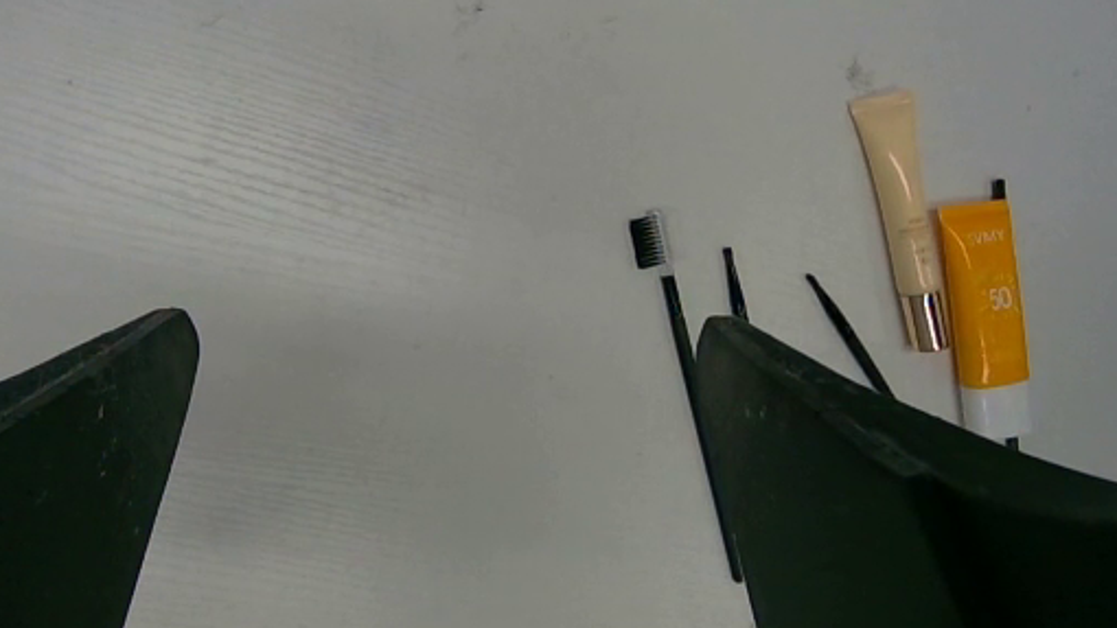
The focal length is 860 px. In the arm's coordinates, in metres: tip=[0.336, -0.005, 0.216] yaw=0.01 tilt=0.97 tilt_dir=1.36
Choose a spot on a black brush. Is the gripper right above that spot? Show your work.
Black brush: at (649, 230)
Where the gripper would land: (313, 301)
Error right in the image: about 0.145 m
Error up in the image: about 0.030 m
Image right, in the arm's axes = (cos(yaw), sin(yaw)) = (cos(0.01), sin(0.01)) = (1.000, 0.010)
Image up, in the arm's axes = (-sin(yaw), cos(yaw)) = (-0.010, 1.000)
Move = error right * image right + error up * image up = 0.145 * (1.000, 0.010) + 0.030 * (-0.010, 1.000) = (0.145, 0.031) m
Target = tip + move = (0.336, -0.005) + (0.145, 0.031) = (0.481, 0.026) m
Length of the move = sqrt(0.145^2 + 0.031^2) = 0.148 m
Lined up (within 0.02 m)? 0.148 >= 0.02, so no
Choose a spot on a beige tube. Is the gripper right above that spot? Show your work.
Beige tube: at (883, 114)
Where the gripper would land: (313, 301)
Error right in the image: about 0.266 m
Error up in the image: about 0.086 m
Image right, in the arm's axes = (cos(yaw), sin(yaw)) = (cos(0.01), sin(0.01)) = (1.000, 0.010)
Image up, in the arm's axes = (-sin(yaw), cos(yaw)) = (-0.010, 1.000)
Move = error right * image right + error up * image up = 0.266 * (1.000, 0.010) + 0.086 * (-0.010, 1.000) = (0.265, 0.089) m
Target = tip + move = (0.336, -0.005) + (0.265, 0.089) = (0.601, 0.084) m
Length of the move = sqrt(0.265^2 + 0.089^2) = 0.280 m
Lined up (within 0.02 m)? 0.280 >= 0.02, so no
